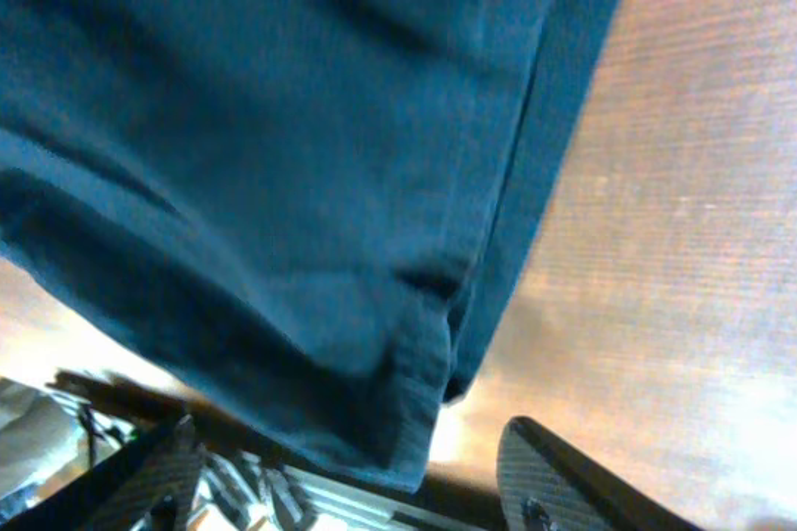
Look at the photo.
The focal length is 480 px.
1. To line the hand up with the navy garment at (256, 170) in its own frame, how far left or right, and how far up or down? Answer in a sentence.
Aligning the claw with the navy garment at (256, 170) in the gripper frame takes 3.5 cm left and 2.9 cm up.
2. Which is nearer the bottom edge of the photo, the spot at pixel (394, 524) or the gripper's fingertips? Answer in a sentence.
The spot at pixel (394, 524) is closer to the bottom edge than the gripper's fingertips.
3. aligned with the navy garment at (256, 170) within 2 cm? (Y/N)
N.
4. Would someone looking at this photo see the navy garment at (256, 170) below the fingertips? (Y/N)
N.
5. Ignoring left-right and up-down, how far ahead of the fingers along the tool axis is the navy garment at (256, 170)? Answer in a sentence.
Ignoring sideways offset, the navy garment at (256, 170) is ahead of the fingertips along the gripper's pointing direction by 10.5 cm.
